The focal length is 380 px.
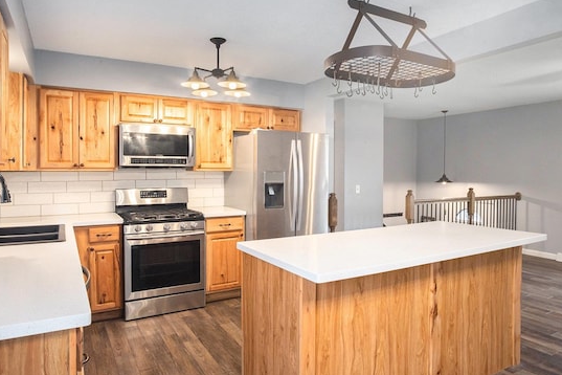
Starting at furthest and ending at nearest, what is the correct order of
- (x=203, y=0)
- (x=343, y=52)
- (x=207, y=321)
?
1. (x=207, y=321)
2. (x=203, y=0)
3. (x=343, y=52)

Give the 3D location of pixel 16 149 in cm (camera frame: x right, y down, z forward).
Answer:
(-202, -29, 283)

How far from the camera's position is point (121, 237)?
3.39 metres

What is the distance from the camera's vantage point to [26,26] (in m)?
2.68

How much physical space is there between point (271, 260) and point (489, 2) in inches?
85.4

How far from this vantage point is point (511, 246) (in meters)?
2.37

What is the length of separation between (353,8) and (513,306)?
86.8 inches

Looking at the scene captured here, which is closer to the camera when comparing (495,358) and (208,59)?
(495,358)

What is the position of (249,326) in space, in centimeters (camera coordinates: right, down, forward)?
(-18, 79, 217)

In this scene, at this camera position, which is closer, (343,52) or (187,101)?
(343,52)

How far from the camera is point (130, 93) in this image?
3724mm

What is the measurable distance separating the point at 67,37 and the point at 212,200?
221 centimetres

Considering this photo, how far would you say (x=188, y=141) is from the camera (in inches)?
153

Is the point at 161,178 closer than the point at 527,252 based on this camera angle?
Yes

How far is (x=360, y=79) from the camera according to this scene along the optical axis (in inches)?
85.7

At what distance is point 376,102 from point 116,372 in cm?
440

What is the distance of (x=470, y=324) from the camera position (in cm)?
238

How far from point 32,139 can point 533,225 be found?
688 cm

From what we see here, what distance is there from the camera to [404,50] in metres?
1.81

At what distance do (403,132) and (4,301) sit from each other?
7568mm

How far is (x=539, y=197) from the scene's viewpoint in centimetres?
615

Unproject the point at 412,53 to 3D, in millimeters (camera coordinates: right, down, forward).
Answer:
(626, -636, 1856)

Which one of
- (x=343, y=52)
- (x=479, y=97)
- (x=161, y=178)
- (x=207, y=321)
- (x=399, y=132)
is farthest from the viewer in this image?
(x=399, y=132)
